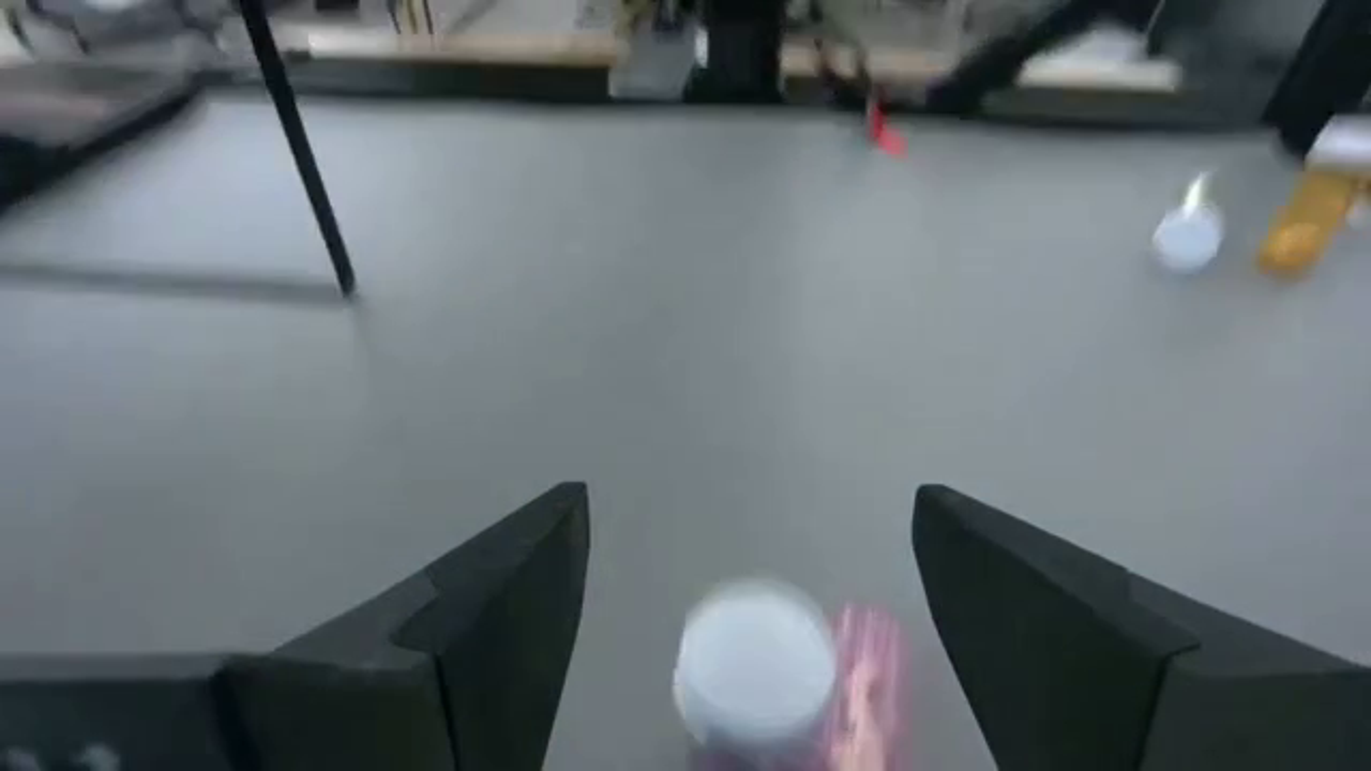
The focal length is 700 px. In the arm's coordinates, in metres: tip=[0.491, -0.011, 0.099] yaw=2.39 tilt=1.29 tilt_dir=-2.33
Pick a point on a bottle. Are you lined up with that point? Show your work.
Bottle: pixel (755, 664)
Going straight down, the gripper lands at: (745, 601)
Error right in the picture ≈ 0.001 m
Error up in the picture ≈ -0.011 m
Picture right, in the arm's axes = (cos(yaw), sin(yaw)) = (cos(2.39), sin(2.39)) = (-0.731, 0.683)
Picture up, in the arm's axes = (-sin(yaw), cos(yaw)) = (-0.683, -0.731)
Move = error right * picture right + error up * picture up = 0.001 * (-0.731, 0.683) + (-0.011) * (-0.683, -0.731) = (0.007, 0.009) m
New position = tip + move = (0.491, -0.011) + (0.007, 0.009) = (0.498, -0.002) m
Distance to move = sqrt(0.007^2 + 0.009^2) = 0.011 m
Lined up (within 0.02 m)? 0.011 < 0.02, so yes
